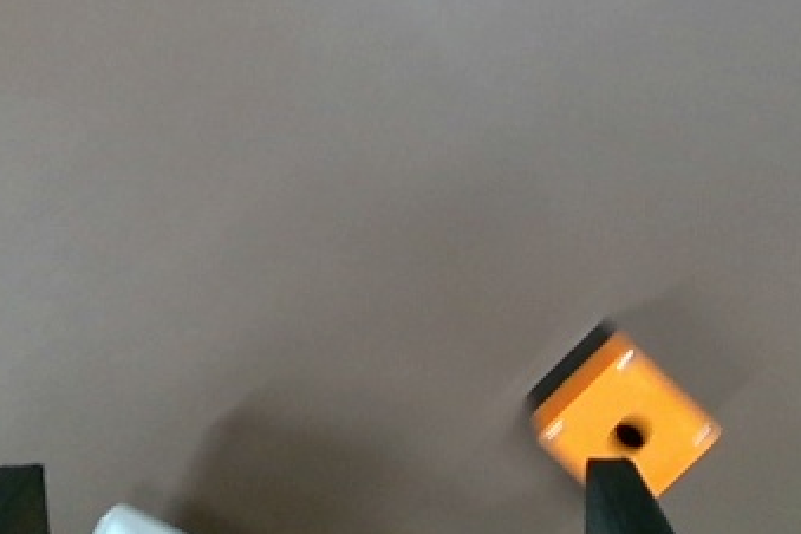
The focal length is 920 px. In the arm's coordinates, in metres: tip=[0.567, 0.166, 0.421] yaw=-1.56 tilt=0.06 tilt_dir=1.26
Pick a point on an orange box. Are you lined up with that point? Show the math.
Orange box: at (603, 402)
Where the gripper would land: (393, 175)
Error right in the image ≈ 0.124 m
Error up in the image ≈ -0.127 m
Image right, in the arm's axes = (cos(yaw), sin(yaw)) = (cos(-1.56), sin(-1.56)) = (0.011, -1.000)
Image up, in the arm's axes = (-sin(yaw), cos(yaw)) = (1.000, 0.011)
Move = error right × image right + error up × image up = 0.124 × (0.011, -1.000) + (-0.127) × (1.000, 0.011) = (-0.126, -0.125) m
Goal = tip + move = (0.567, 0.166) + (-0.126, -0.125) = (0.441, 0.041) m
Distance to move = √((-0.126)² + (-0.125)²) = 0.177 m
Lined up (within 0.02 m)? 0.177 ≥ 0.02, so no
